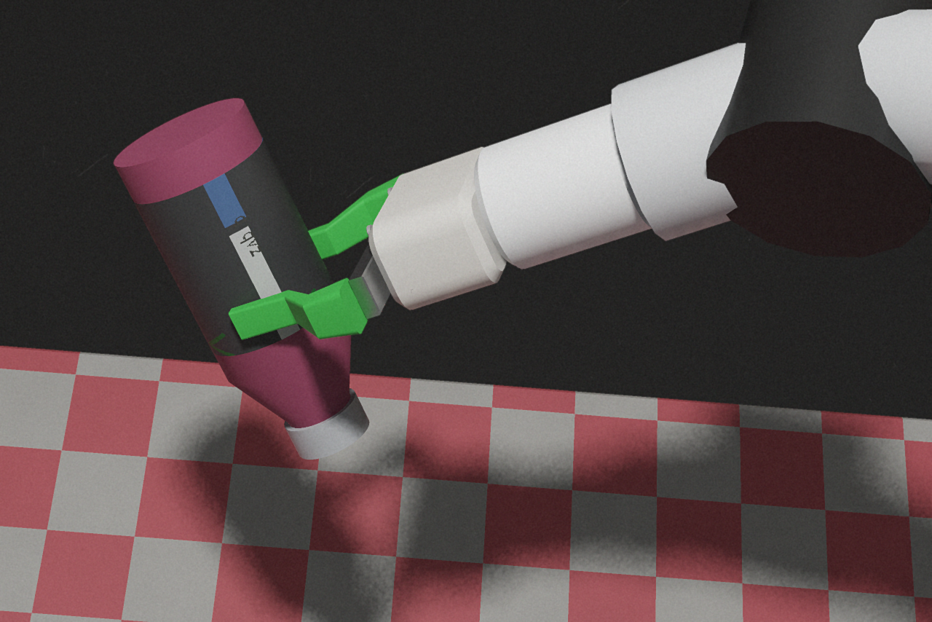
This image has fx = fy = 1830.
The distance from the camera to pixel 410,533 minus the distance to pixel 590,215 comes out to 0.316 m.
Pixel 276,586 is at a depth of 0.915 m.
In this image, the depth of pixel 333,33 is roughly 2.177 m.
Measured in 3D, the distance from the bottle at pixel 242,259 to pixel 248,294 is 0.013 m.
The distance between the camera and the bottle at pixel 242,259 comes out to 0.648 m.
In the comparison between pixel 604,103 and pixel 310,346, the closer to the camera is pixel 310,346.
